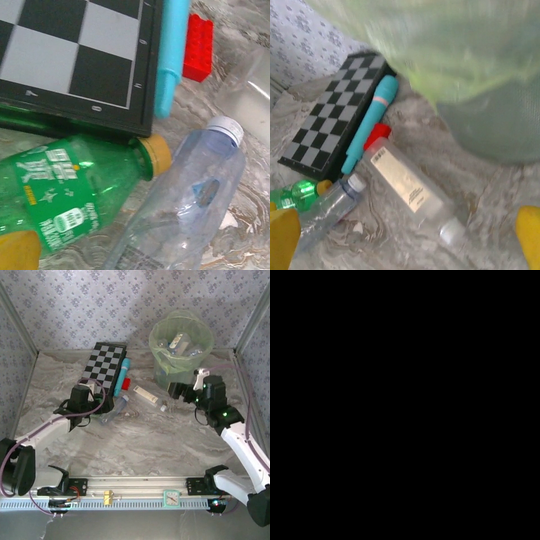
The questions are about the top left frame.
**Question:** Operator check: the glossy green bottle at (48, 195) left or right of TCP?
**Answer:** I'm going with left.

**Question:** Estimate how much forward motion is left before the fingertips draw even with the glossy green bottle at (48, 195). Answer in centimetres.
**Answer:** I'd say 3.0cm.

